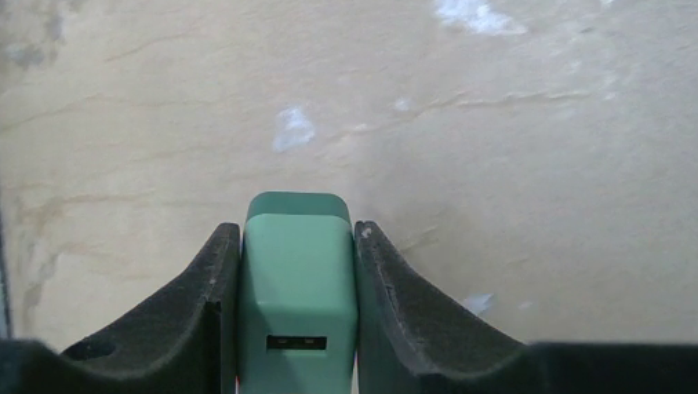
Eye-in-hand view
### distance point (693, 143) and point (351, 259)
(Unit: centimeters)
9.2 cm

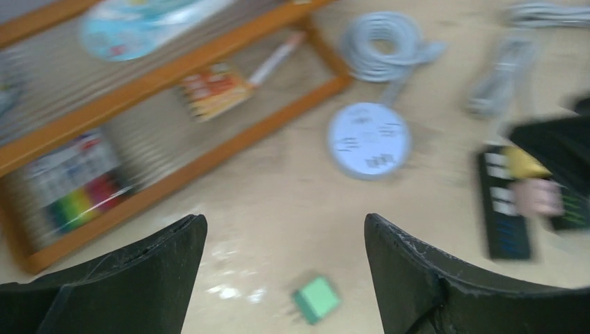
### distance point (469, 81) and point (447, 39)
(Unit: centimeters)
8.7 cm

